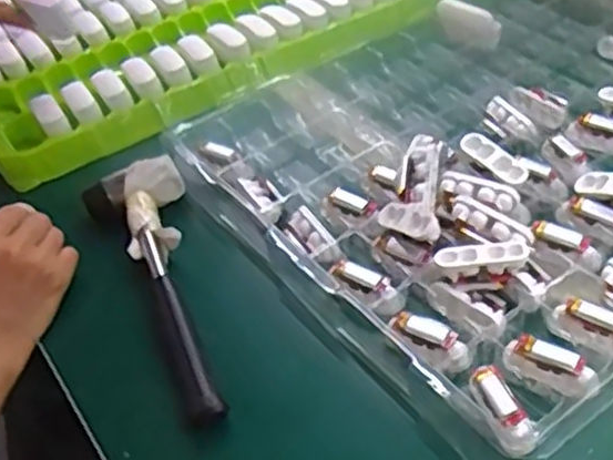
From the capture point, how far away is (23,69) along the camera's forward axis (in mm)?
819

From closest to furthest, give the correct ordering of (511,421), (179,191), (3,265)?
(511,421) < (3,265) < (179,191)

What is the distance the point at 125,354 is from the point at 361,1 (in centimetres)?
46.3

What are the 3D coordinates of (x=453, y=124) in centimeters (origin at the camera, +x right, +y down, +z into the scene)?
(12.9, -9.2, 66.0)

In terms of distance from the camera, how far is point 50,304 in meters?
0.583

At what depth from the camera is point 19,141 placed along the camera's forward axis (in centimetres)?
76.4

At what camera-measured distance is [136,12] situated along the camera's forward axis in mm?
860

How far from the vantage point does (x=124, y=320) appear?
22.74 inches

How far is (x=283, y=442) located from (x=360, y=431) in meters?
0.051

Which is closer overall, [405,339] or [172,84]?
[405,339]

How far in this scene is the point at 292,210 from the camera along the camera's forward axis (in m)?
0.615

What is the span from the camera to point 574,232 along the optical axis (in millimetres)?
530

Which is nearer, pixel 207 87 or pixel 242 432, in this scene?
pixel 242 432

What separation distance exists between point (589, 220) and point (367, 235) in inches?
6.43

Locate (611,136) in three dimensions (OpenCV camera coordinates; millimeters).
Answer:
(253, -78, 613)

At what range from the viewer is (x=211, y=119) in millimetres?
715

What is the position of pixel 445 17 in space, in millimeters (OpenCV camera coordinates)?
(138, -212, 754)

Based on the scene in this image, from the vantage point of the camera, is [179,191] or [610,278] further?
[179,191]

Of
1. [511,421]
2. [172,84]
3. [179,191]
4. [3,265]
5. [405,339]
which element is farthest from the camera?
[172,84]

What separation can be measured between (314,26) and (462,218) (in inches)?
13.69

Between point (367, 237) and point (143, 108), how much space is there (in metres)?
0.289

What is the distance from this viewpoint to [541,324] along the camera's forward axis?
0.496 m

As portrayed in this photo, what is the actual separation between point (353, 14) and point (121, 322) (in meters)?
0.417
